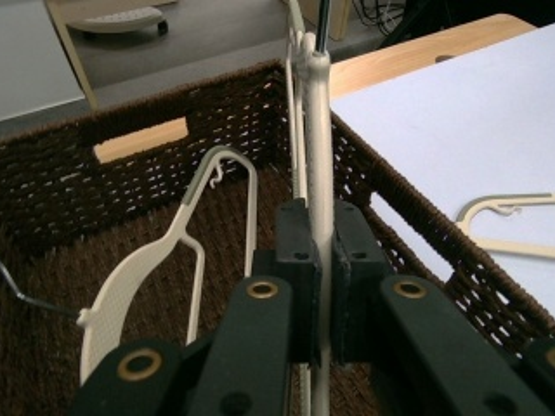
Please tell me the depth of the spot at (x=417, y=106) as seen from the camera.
The depth is 49.6 centimeters.
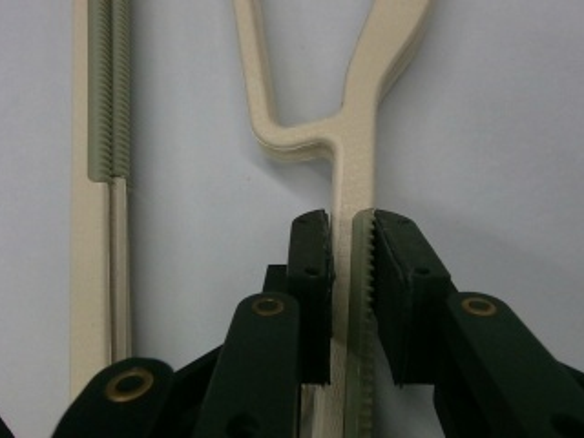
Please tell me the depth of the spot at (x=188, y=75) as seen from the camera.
The depth is 14.1 centimeters.
